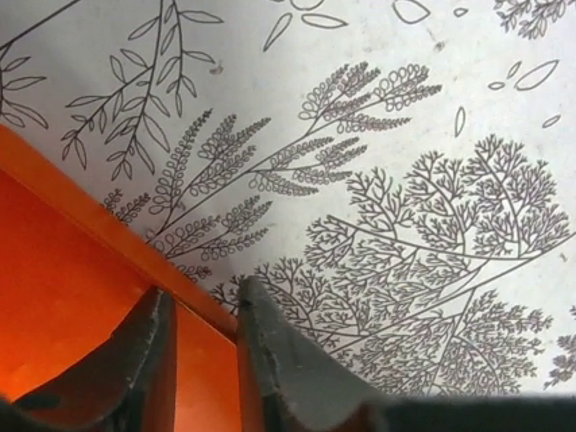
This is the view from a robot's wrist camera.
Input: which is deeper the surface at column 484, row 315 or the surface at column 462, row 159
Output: surface at column 484, row 315
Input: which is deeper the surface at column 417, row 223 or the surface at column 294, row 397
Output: surface at column 417, row 223
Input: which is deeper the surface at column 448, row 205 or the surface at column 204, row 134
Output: surface at column 448, row 205
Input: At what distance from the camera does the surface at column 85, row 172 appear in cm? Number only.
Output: 13.0
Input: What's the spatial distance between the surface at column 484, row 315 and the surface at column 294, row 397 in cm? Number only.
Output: 12.5
